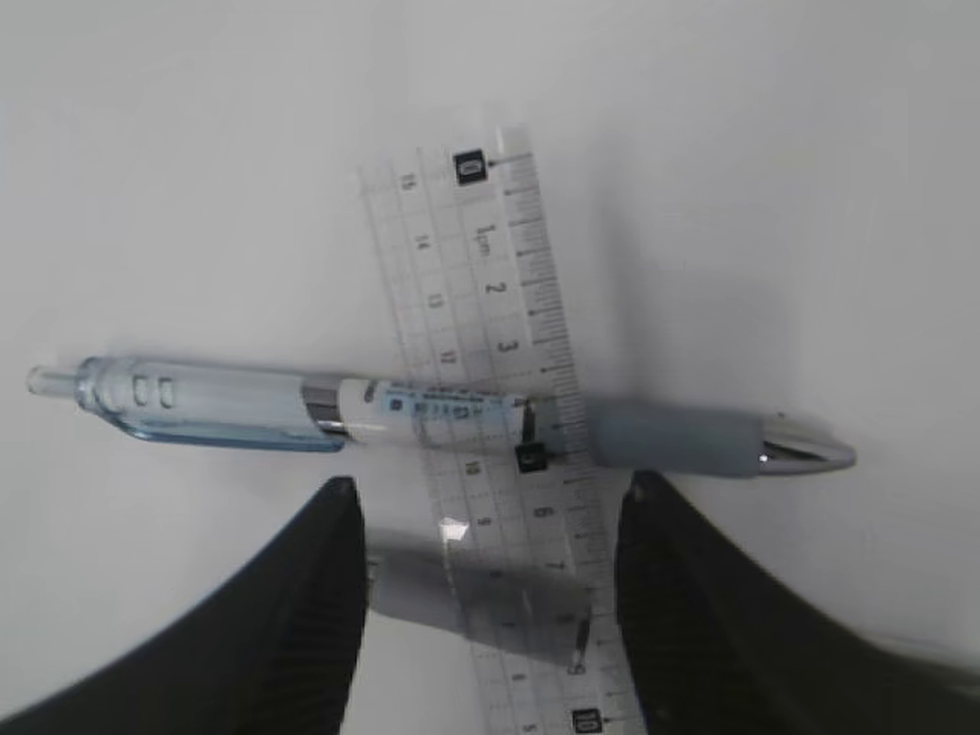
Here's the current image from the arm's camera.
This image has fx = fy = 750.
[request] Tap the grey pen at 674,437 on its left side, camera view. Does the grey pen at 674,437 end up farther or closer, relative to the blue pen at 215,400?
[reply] farther
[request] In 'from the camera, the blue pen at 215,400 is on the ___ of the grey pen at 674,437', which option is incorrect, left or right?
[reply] right
